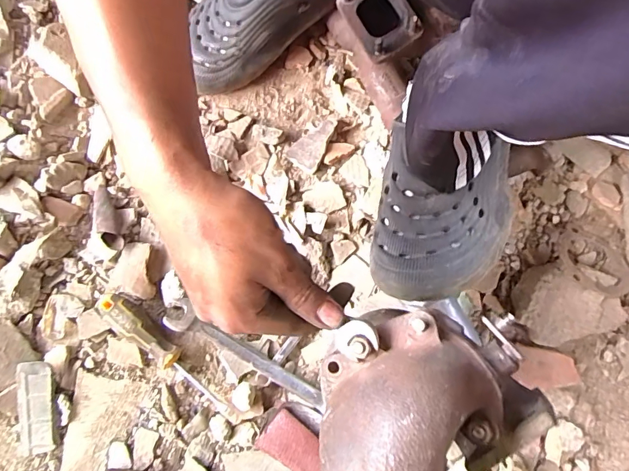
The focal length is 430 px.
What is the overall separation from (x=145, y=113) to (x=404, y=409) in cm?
20.2

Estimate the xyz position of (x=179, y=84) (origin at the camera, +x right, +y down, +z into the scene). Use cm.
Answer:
(-8.2, -9.2, 25.5)

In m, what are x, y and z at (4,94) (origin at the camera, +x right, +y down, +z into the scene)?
(-0.372, -0.169, 0.491)

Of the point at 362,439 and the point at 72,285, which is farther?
the point at 72,285

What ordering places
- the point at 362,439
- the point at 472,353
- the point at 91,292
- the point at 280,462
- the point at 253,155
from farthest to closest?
the point at 253,155, the point at 91,292, the point at 280,462, the point at 472,353, the point at 362,439

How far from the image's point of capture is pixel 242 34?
0.477 m

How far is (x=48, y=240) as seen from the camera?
440 mm

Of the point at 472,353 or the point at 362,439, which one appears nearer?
the point at 362,439

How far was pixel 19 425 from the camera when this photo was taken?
0.392 meters

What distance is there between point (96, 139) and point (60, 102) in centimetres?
6.9

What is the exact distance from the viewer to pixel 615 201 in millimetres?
515

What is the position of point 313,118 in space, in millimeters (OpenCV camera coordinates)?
(-2, -147, 537)

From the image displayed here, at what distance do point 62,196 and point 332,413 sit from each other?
16.59 inches

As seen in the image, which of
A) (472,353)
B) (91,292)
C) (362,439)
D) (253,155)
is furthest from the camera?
(253,155)

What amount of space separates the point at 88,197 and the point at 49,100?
0.131 m

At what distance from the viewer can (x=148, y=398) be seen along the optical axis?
16.48 inches

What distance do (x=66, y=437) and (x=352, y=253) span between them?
0.342m

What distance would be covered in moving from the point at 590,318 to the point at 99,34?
1.618 ft

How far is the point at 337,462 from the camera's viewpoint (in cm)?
21.7

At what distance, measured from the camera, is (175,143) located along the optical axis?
22.6 cm

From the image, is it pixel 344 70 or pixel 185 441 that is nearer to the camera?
pixel 185 441

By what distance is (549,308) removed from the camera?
453 millimetres

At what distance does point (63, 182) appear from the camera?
474 millimetres
